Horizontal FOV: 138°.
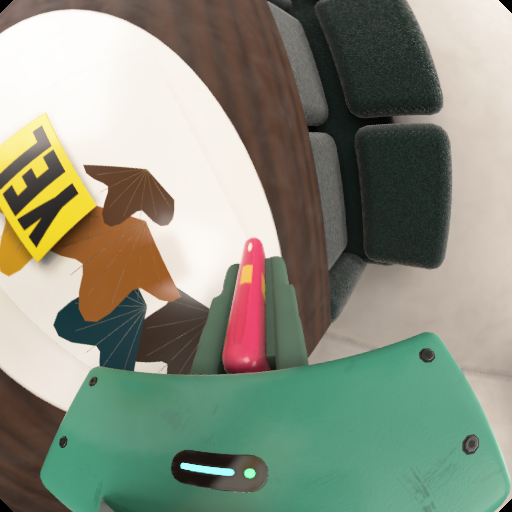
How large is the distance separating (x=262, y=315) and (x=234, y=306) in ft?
0.04

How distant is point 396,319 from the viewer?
147.3 centimetres

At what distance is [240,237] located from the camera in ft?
0.67

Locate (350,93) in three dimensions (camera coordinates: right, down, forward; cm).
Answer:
(45.1, -77.6, 73.7)

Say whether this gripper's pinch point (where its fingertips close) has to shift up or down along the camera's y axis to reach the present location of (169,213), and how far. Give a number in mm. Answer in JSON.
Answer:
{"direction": "up", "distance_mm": 36}

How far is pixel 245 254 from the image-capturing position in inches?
4.42

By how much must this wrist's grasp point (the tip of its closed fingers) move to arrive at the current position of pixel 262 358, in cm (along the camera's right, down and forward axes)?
(0.0, 2.7, -8.7)

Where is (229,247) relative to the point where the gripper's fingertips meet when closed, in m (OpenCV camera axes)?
(-0.027, -0.012, 0.049)

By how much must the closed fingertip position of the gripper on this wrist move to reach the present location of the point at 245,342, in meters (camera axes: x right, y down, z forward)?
(-0.005, 0.021, -0.088)

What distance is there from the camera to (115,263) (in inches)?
4.73

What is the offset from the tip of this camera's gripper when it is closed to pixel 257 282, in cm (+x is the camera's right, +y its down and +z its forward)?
(-0.1, 0.7, -5.7)

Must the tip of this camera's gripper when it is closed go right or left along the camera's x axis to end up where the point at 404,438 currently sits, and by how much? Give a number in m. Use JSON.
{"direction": "right", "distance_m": 0.024}

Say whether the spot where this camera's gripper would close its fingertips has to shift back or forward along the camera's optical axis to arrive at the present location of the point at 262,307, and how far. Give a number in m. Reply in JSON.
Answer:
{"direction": "back", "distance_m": 0.066}

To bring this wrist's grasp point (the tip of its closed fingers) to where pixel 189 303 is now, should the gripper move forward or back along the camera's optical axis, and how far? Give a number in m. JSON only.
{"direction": "forward", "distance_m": 0.023}

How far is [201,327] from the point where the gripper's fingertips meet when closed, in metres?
0.09

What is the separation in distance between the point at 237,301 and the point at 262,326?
0.01m

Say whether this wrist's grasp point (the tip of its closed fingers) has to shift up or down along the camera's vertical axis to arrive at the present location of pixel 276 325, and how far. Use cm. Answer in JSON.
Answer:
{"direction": "down", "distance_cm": 2.1}

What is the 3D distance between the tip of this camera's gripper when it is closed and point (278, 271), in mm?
40

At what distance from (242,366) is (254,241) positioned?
83mm

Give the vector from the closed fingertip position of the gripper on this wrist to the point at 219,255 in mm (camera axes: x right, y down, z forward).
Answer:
(-35, -5, 42)
